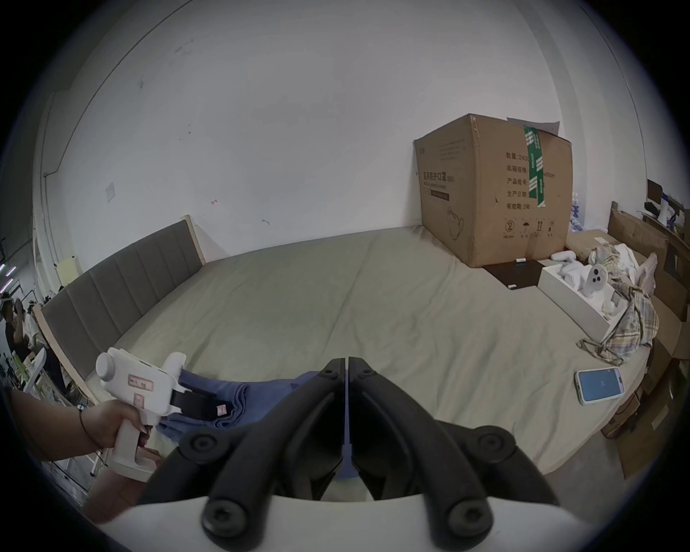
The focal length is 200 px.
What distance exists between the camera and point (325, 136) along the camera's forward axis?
0.936 m

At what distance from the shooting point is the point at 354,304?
0.528 meters

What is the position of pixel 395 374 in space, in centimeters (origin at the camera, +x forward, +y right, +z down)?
(32.4, 8.9, 17.2)

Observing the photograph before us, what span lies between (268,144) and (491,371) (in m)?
1.334

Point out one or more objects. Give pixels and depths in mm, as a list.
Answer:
- large brown cardboard box (492, 194): 487 mm

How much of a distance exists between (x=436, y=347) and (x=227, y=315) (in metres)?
0.597

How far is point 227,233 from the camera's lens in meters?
1.191

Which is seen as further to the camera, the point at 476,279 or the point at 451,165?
the point at 451,165

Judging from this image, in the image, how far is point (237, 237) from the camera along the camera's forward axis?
3.948ft

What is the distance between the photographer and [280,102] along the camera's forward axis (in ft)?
2.737

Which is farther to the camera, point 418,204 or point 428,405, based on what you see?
point 418,204

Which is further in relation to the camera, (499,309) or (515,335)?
(499,309)

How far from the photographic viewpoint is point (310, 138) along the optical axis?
3.091ft

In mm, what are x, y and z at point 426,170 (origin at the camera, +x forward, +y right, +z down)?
(875, 404, -523)

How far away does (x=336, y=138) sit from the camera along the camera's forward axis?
0.941 metres

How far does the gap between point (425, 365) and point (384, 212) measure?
964 mm

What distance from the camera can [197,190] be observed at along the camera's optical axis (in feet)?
3.446

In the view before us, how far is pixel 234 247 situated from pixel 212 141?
732 millimetres
